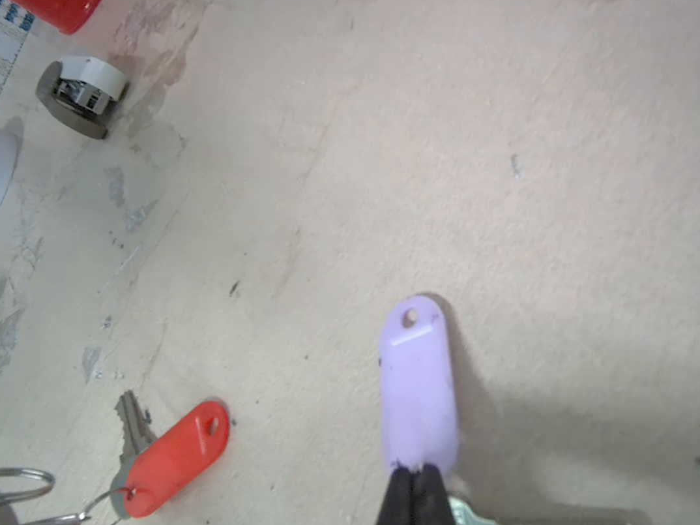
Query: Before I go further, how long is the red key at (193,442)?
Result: Approximately 47 mm.
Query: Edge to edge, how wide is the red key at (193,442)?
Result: 19 mm
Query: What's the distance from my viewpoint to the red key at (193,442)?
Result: The camera is 155 mm from the red key at (193,442).
